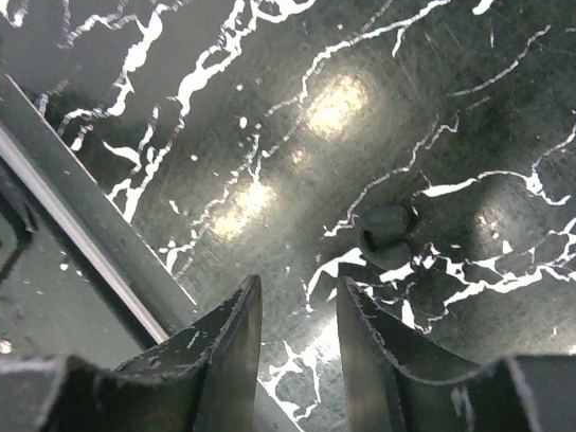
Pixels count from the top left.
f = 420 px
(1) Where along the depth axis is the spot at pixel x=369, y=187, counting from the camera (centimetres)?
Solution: approximately 17 centimetres
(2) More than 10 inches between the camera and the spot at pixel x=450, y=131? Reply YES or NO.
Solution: NO
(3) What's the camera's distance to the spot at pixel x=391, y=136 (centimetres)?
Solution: approximately 17 centimetres
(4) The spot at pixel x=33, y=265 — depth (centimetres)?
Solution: approximately 24 centimetres
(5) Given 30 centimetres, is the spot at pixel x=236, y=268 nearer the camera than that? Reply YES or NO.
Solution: YES
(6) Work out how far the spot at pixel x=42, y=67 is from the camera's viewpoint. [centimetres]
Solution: approximately 22 centimetres
